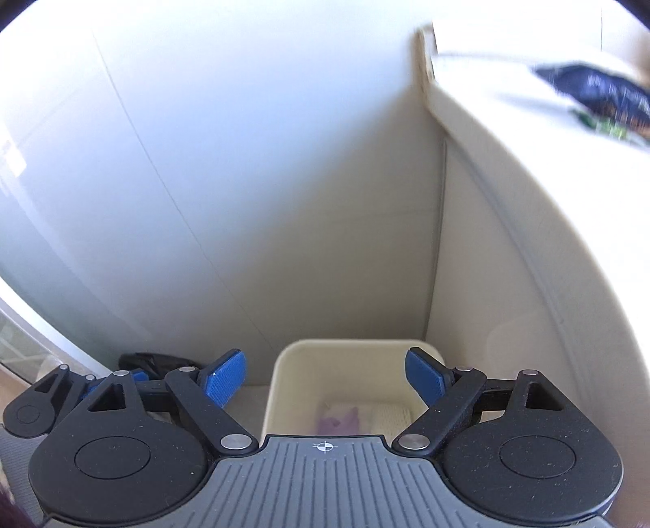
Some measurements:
Query: What's the camera's distance to the point at (257, 79)? Measure in inches. Reply in plain English.
Result: About 10.7 inches from the camera.
Query: distance from the point at (218, 282) to the point at (319, 515)? Measure in inches. Reply in plain English.
Result: Somewhere around 20.3 inches.
Query: What's farther from the viewpoint: the point at (319, 515) or the point at (295, 110)? Reply in plain English.
Result: The point at (295, 110) lies farther out.
Query: What's the depth of the point at (502, 455) in this frame? Measure in inches. Reply in plain English.
Result: Approximately 1.8 inches.
